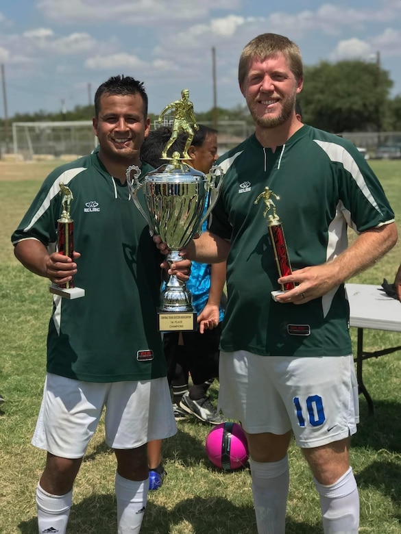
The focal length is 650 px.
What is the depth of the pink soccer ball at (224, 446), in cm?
423.0
